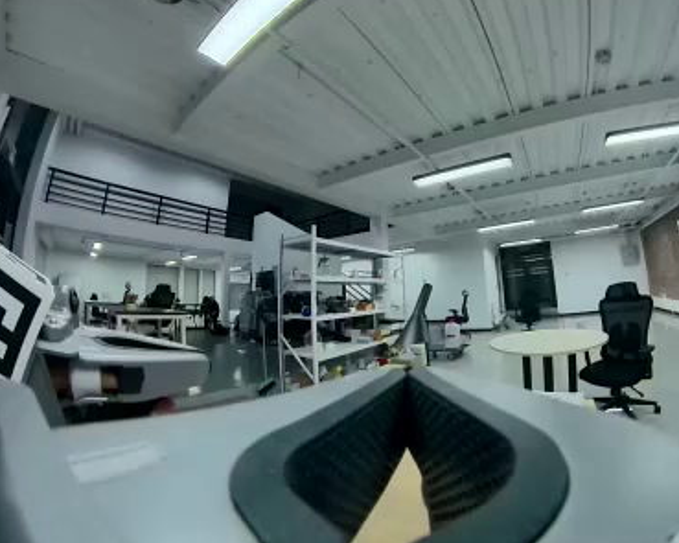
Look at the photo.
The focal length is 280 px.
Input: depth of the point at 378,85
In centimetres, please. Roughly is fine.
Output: The depth is 187 centimetres.
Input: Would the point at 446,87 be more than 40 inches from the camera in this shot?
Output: yep
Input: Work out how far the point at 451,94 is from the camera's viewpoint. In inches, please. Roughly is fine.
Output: Estimated at 73 inches.
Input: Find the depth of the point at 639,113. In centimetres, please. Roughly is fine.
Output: It's 144 centimetres away.
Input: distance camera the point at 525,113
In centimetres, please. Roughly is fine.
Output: About 186 centimetres.
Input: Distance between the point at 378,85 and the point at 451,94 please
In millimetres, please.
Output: Just about 617 millimetres.
